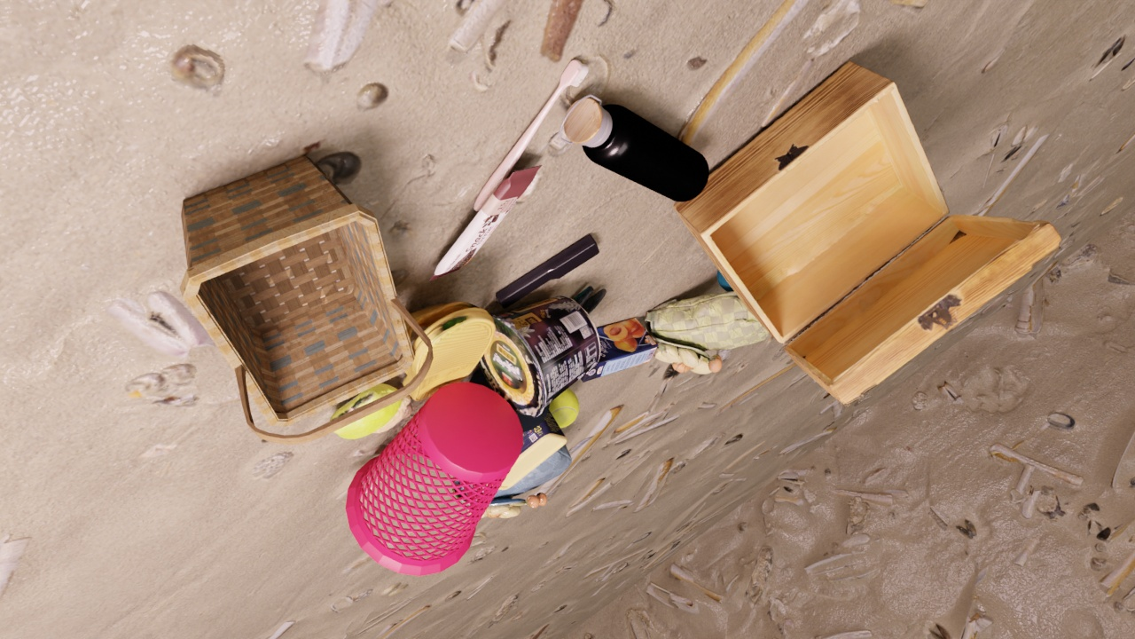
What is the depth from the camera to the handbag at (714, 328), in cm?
122.6
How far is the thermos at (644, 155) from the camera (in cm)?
83.4
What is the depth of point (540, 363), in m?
0.956
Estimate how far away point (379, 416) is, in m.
0.979
